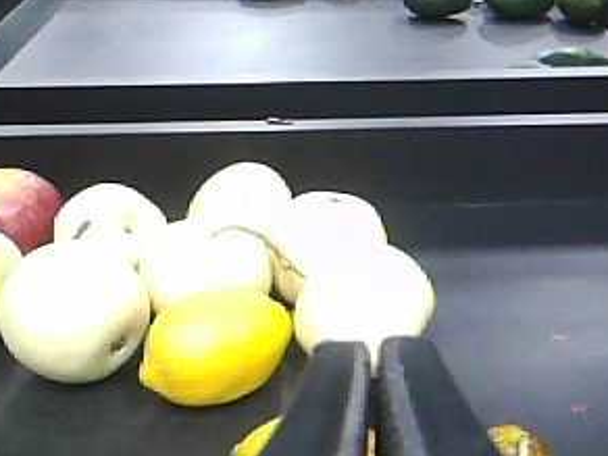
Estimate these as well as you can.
camera to pixel (546,200) distance pls
A rough figure will do.

85 cm or so.

camera to pixel (519,148) distance pls
A rough figure will do.

83 cm or so.

camera to pixel (46,9) distance pls
A rough figure will do.

145 cm or so.

camera to the raised shelf near (121,34) distance pls
A rough figure will do.

132 cm or so.

